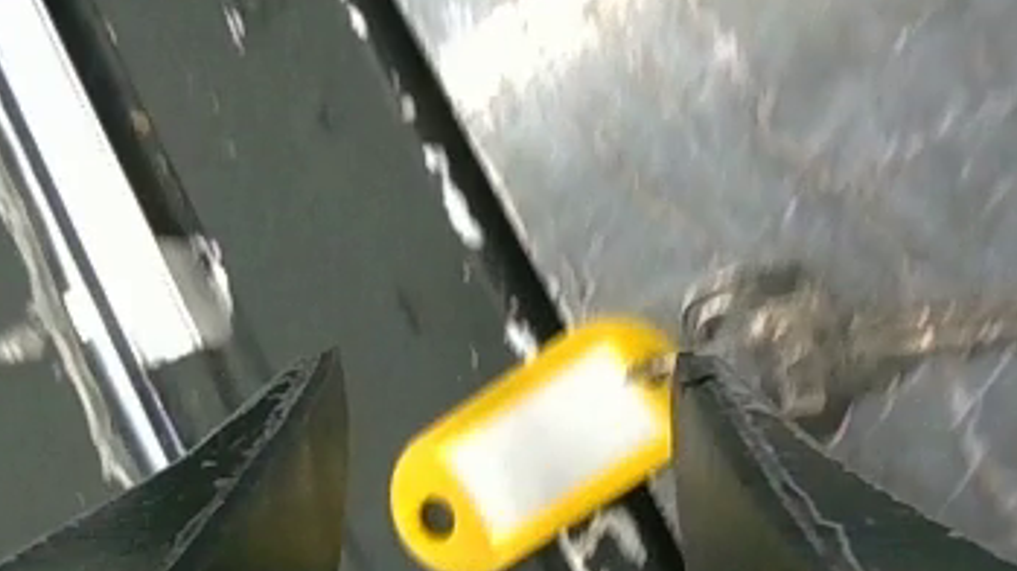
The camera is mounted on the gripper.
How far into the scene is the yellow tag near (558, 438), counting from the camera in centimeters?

17cm.

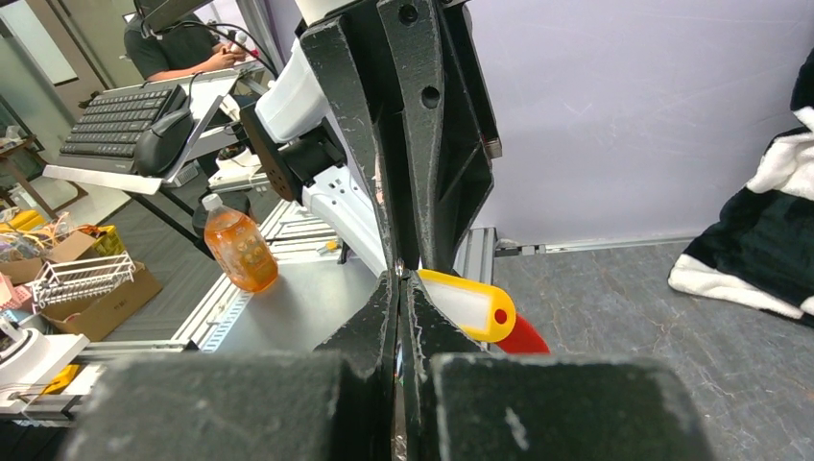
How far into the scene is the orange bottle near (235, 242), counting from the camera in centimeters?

75cm.

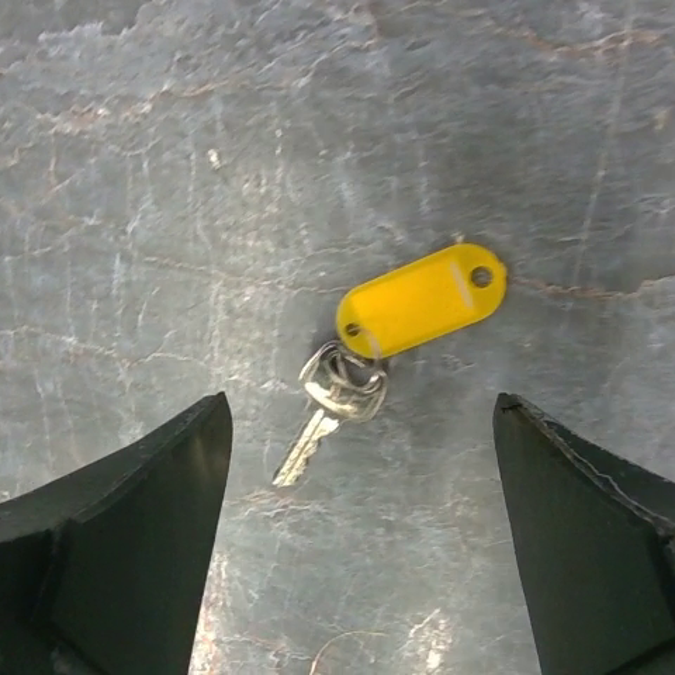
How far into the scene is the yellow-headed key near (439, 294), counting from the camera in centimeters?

17cm.

